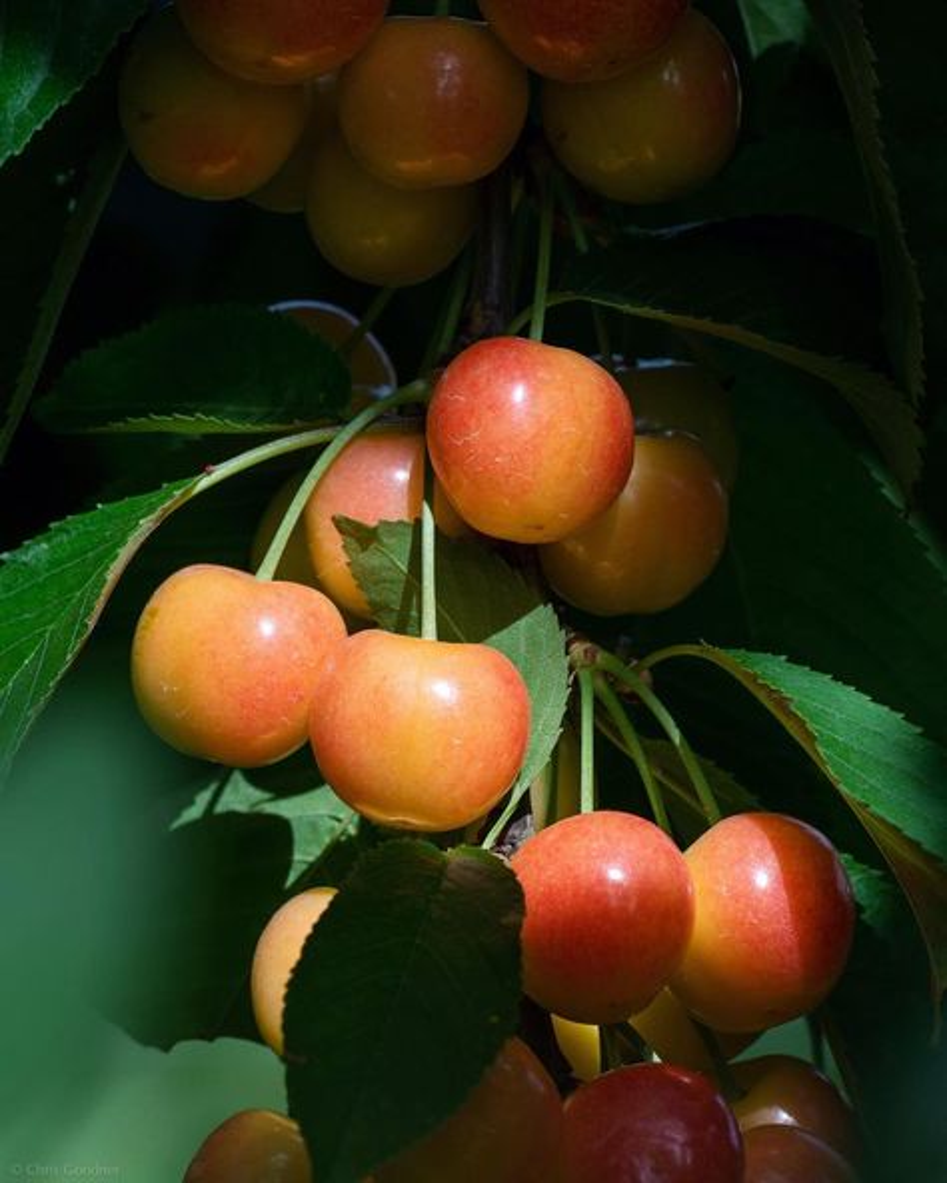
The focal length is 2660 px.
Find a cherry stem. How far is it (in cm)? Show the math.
Location: (324, 464)
Opposite edges: (256, 576), (412, 382)
Size in pixels = sqrt((412 - 256)^2 + (576 - 382)^2) = 249 px
Physical size: about 2.9 cm
Depth = focal length * physical size / size in pixels = 2660 * 2.9 / 249 = 31.0 cm
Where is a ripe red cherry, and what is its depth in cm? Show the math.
Location: (764, 922)
Opposite edges: (744, 1030), (784, 818)
Size in pixels = sqrt((784 - 744)^2 + (1030 - 818)^2) = 216 px
Physical size: about 2.3 cm
Depth = focal length * physical size / size in pixels = 2660 * 2.3 / 216 = 28.3 cm
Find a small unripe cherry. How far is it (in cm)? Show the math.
Location: (232, 662)
Opposite edges: (140, 708), (338, 610)
Size in pixels = sqrt((338 - 140)^2 + (708 - 610)^2) = 221 px
Physical size: about 2.4 cm
Depth = focal length * physical size / size in pixels = 2660 * 2.4 / 221 = 28.9 cm
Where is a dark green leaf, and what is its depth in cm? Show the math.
Location: (200, 376)
Opposite edges: (40, 400), (344, 368)
Size in pixels = sqrt((344 - 40)^2 + (400 - 368)^2) = 306 px
Physical size: about 3.7 cm
Depth = focal length * physical size / size in pixels = 2660 * 3.7 / 306 = 32.2 cm
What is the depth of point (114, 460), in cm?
36.6
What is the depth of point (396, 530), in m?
0.303
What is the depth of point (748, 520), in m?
0.368
